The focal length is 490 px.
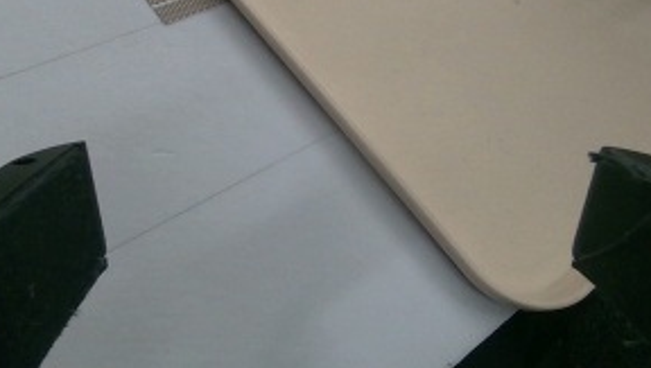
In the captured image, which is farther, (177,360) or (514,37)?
(514,37)

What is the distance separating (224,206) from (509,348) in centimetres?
13.2

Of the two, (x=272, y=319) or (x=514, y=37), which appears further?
(x=514, y=37)

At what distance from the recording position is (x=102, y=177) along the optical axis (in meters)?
0.187

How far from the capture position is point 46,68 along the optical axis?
0.206 m

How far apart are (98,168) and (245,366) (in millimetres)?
96

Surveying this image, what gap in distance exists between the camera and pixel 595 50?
285mm

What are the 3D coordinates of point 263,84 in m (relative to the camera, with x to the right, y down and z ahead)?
(-0.029, -0.046, 0.229)

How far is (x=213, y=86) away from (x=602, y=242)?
17.8 cm

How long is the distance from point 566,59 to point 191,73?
201 mm

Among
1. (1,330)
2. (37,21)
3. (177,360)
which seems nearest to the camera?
(1,330)

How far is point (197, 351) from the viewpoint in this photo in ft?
0.536

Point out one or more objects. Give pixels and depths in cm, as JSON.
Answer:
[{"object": "pale table cover", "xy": [222, 310], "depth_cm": 17.2}]

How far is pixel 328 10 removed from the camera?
25.6 centimetres

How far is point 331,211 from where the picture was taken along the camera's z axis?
0.668 ft

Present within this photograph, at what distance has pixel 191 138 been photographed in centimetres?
20.6

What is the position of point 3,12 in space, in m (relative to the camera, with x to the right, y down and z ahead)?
(-0.145, -0.078, 0.216)

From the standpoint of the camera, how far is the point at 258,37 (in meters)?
0.244
